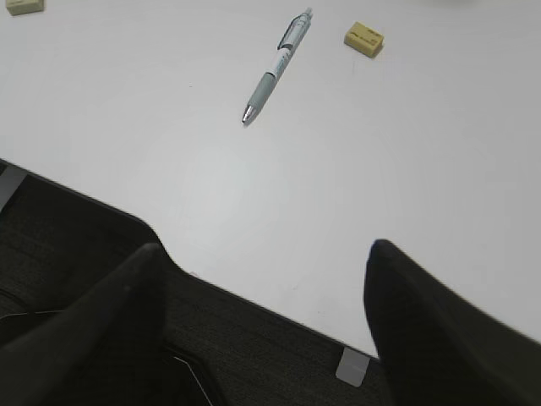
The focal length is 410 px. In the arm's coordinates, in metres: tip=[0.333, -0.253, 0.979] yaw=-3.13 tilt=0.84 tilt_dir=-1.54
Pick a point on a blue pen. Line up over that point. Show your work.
Blue pen: pixel (275, 69)
Going straight down, the gripper lands at: (271, 355)
Gap right in the picture ≈ 0.008 m
Gap up in the picture ≈ 0.226 m
Picture right, in the arm's axes = (cos(yaw), sin(yaw)) = (cos(-3.13), sin(-3.13)) = (-1.000, -0.012)
Picture up, in the arm's axes = (-sin(yaw), cos(yaw)) = (0.012, -1.000)
Move = gap right × picture right + gap up × picture up = 0.008 × (-1.000, -0.012) + 0.226 × (0.012, -1.000) = (-0.005, -0.226) m
New position = tip + move = (0.333, -0.253) + (-0.005, -0.226) = (0.328, -0.479) m
Length of the move = √((-0.005)² + (-0.226)²) = 0.226 m
Lined up before moving (within 0.02 m)? 0.226 ≥ 0.02, so no
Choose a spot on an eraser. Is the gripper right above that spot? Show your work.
Eraser: pixel (363, 38)
Going straight down, the gripper lands at: (271, 355)
Gap right in the picture ≈ 0.093 m
Gap up in the picture ≈ 0.261 m
Picture right, in the arm's axes = (cos(yaw), sin(yaw)) = (cos(-3.13), sin(-3.13)) = (-1.000, -0.012)
Picture up, in the arm's axes = (-sin(yaw), cos(yaw)) = (0.012, -1.000)
Move = gap right × picture right + gap up × picture up = 0.093 × (-1.000, -0.012) + 0.261 × (0.012, -1.000) = (-0.090, -0.262) m
New position = tip + move = (0.333, -0.253) + (-0.090, -0.262) = (0.243, -0.515) m
Length of the move = √((-0.090)² + (-0.262)²) = 0.277 m
Lined up (within 0.02 m)? 0.277 ≥ 0.02, so no
